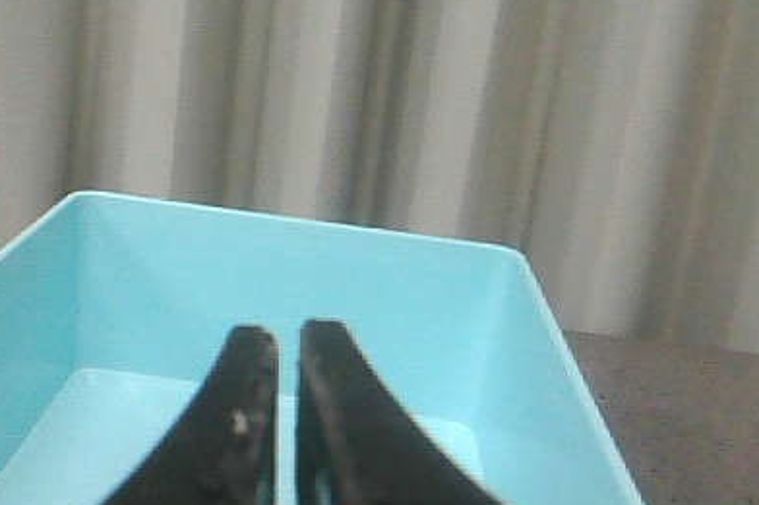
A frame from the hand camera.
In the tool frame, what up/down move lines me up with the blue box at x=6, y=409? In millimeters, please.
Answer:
Move the gripper 171 mm down.
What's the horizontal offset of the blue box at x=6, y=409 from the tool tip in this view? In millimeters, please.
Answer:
Something like 116 mm to the left.
